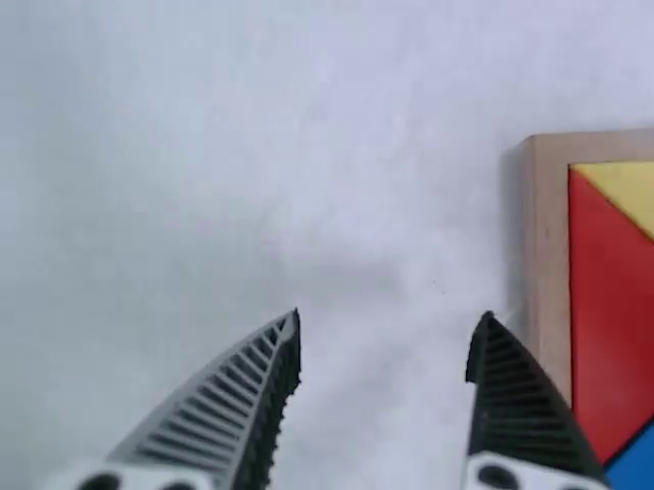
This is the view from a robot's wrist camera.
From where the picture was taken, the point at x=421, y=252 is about 145 mm away.
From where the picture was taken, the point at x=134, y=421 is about 156 mm away.
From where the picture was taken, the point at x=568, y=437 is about 87 mm away.
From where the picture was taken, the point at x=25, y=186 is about 152 mm away.
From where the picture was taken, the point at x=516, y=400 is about 96 mm away.
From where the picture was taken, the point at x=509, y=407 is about 95 mm away.
